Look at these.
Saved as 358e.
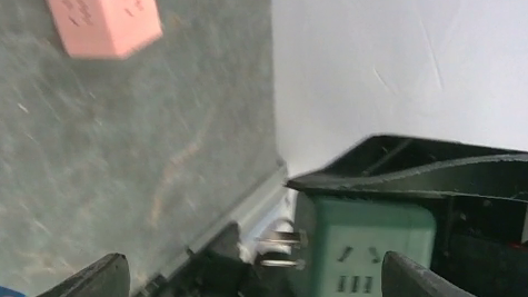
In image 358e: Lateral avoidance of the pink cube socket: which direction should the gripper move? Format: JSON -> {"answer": "right"}
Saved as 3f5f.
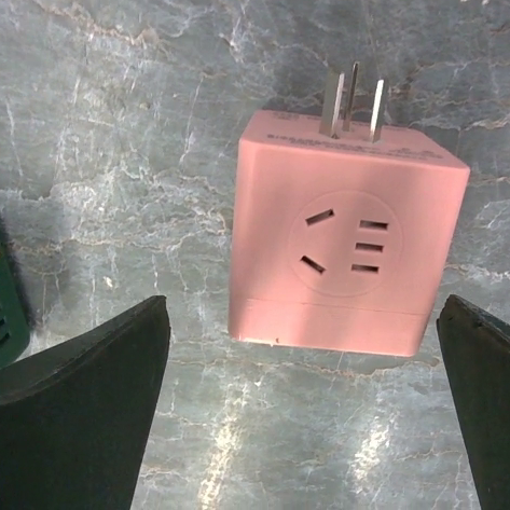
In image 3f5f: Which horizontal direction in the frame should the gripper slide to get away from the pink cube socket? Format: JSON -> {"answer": "left"}
